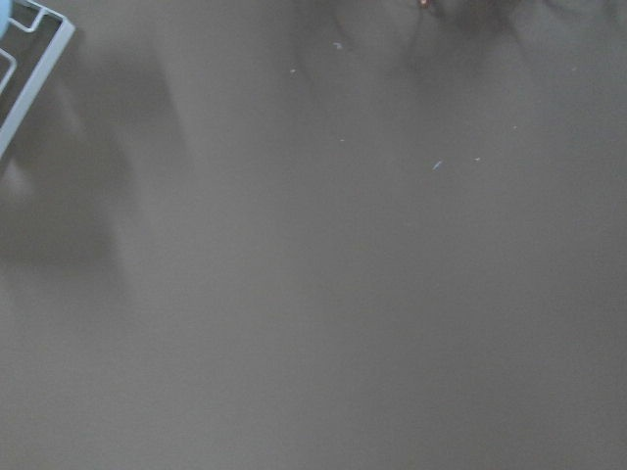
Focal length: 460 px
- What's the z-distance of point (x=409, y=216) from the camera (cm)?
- 37.2 cm
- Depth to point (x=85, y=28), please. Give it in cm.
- 41.2 cm
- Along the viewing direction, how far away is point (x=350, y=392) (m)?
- 0.353 m
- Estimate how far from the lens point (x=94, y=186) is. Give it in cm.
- 38.9 cm
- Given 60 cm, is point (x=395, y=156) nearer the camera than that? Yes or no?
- yes
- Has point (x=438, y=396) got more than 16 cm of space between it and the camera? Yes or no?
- yes
